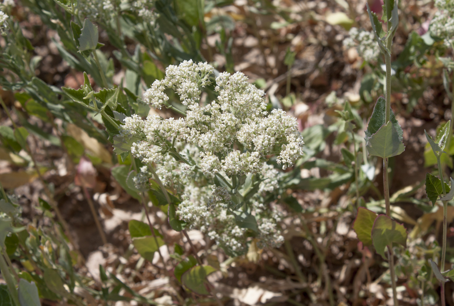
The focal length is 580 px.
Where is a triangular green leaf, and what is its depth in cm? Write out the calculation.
Position in the image: (387, 234)
Endpoints: (375, 249), (397, 222)
Size in pixels = √((397 − 375)² + (249 − 222)²) = 35 px
Physical size ≈ 1.7 cm
Distance from the camera = focal length × physical size ÷ size in pixels = 580 × 1.7 ÷ 35 = 28.2 cm
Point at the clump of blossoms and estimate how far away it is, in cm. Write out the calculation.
Position in the image: (217, 154)
Endpoints: (166, 69), (275, 245)
Size in pixels = √((275 − 166)² + (245 − 69)²) = 207 px
Physical size ≈ 9.2 cm
Distance from the camera = focal length × physical size ÷ size in pixels = 580 × 9.2 ÷ 207 = 25.8 cm
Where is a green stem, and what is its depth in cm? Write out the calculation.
Position in the image: (444, 212)
Endpoints: (440, 153), (443, 271)
Size in pixels = √((443 − 440)² + (271 − 153)²) = 118 px
Physical size ≈ 5.4 cm
Distance from the camera = focal length × physical size ÷ size in pixels = 580 × 5.4 ÷ 118 = 26.5 cm
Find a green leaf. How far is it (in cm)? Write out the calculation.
Position in the image: (381, 120)
Endpoints: (376, 99), (400, 140)
Size in pixels = √((400 − 376)² + (140 − 99)²) = 48 px
Physical size ≈ 2.2 cm
Distance from the camera = focal length × physical size ÷ size in pixels = 580 × 2.2 ÷ 48 = 26.6 cm
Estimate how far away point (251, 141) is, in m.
0.252
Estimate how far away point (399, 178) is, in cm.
42.4
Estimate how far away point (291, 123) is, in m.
0.249
